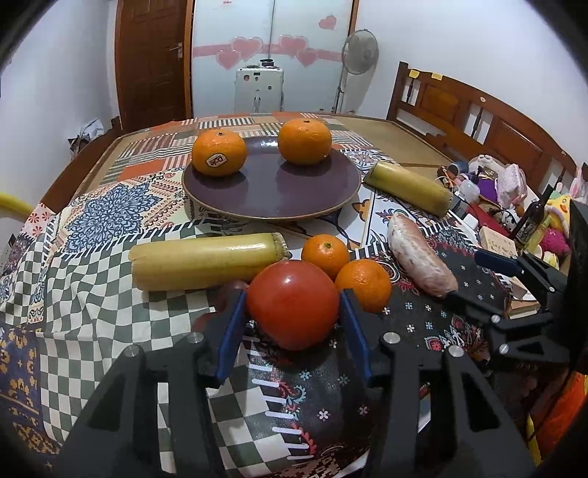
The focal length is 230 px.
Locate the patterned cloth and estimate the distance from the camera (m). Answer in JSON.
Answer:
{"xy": [110, 206], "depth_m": 0.209}

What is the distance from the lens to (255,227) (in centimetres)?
19.7

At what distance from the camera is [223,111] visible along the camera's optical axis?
1.787 metres

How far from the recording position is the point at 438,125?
1.101 meters

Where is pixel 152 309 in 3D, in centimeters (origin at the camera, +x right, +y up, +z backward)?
(-9.9, -5.0, -12.9)

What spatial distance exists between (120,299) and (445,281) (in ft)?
0.815

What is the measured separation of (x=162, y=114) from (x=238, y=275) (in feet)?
9.087

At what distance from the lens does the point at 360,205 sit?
0.240m

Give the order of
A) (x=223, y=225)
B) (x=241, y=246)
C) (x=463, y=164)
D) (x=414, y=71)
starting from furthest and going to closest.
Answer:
1. (x=414, y=71)
2. (x=463, y=164)
3. (x=223, y=225)
4. (x=241, y=246)

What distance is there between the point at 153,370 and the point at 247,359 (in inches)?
2.60

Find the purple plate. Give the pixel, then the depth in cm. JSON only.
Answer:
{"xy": [272, 191], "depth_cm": 22.8}

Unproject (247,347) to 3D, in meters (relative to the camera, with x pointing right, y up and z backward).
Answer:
(-0.028, -0.065, -0.120)

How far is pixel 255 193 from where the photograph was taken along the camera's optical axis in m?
0.223

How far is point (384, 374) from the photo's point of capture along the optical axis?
0.199 ft

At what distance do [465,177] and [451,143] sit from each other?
45.8 cm

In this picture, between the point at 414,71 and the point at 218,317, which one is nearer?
the point at 218,317

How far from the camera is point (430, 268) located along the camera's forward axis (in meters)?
0.150

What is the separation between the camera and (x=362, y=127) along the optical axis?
46.41 inches

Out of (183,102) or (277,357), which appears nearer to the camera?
(277,357)
